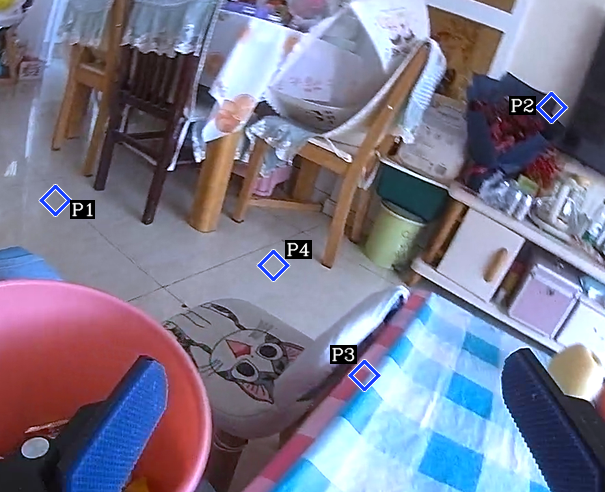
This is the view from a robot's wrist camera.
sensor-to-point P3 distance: 0.4 m
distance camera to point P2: 1.4 m
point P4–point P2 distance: 1.3 m
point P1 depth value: 1.4 m
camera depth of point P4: 1.5 m
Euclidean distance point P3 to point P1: 1.4 m
